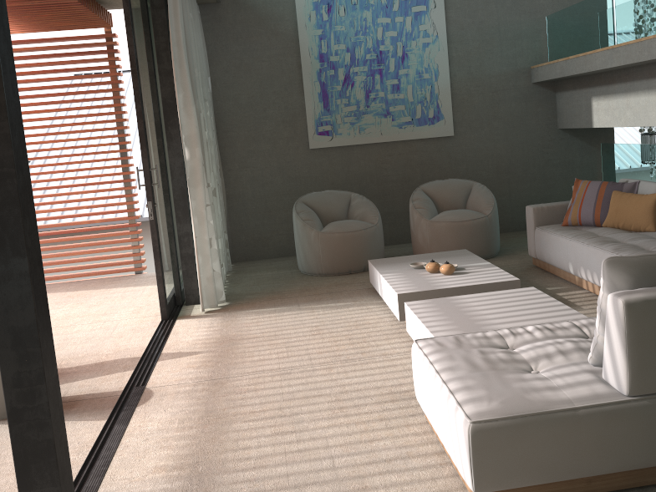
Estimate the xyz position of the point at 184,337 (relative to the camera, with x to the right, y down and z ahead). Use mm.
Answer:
(-1066, 675, 5593)

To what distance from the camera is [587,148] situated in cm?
885

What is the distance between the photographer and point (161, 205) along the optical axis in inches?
260

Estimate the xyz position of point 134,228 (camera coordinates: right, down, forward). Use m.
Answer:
(-2.21, -0.21, 8.61)

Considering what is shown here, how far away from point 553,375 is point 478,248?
175 inches

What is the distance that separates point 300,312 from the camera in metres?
5.97

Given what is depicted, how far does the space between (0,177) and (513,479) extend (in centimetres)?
196

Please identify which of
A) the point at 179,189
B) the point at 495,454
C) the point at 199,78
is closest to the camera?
the point at 495,454

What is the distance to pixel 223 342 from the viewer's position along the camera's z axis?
5347mm

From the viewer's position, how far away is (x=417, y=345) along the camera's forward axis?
11.4 feet

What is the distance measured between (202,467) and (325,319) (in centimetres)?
242

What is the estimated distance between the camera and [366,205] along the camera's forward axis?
7.75 metres

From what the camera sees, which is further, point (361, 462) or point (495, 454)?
point (361, 462)

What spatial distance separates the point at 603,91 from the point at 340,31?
298 cm

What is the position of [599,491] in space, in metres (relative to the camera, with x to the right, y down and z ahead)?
(1.00, 0.91, 2.73)

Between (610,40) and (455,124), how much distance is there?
6.99ft

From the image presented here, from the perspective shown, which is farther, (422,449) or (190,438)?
(190,438)

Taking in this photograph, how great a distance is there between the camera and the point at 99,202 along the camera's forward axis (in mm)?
11752

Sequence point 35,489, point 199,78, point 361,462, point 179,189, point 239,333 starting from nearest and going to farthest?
point 35,489
point 361,462
point 239,333
point 179,189
point 199,78

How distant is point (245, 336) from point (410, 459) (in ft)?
8.05

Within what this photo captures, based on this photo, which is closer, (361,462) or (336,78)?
(361,462)

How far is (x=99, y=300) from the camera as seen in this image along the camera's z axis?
7.37 metres

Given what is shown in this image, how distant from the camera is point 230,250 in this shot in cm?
865
